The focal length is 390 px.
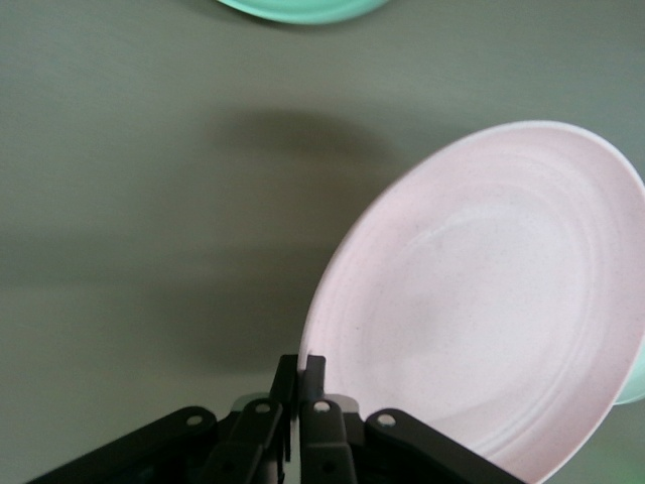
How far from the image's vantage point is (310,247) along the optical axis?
28.4 cm

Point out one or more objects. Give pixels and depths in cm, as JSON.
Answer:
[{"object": "pink plate", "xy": [485, 303], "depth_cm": 19.5}]

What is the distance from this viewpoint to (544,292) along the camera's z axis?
0.202 meters

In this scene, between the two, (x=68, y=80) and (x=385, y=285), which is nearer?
(x=385, y=285)

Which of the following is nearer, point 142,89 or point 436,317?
point 436,317

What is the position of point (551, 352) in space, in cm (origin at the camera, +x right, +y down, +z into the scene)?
(12.4, 5.8, 21.3)

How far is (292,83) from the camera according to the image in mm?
244

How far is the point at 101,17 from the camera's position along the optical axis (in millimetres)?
208

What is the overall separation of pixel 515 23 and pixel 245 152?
0.682 feet

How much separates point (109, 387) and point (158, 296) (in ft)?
0.263

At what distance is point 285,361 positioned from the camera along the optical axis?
0.504ft

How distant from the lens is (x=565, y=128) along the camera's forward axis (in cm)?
15.0

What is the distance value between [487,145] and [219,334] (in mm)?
222

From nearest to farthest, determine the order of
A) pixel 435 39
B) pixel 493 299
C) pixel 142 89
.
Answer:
pixel 493 299 < pixel 142 89 < pixel 435 39

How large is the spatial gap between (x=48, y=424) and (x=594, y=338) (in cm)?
35.8

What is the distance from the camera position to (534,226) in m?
0.188

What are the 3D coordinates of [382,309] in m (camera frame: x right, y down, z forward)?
(0.026, 0.029, 0.179)

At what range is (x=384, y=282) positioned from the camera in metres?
0.175
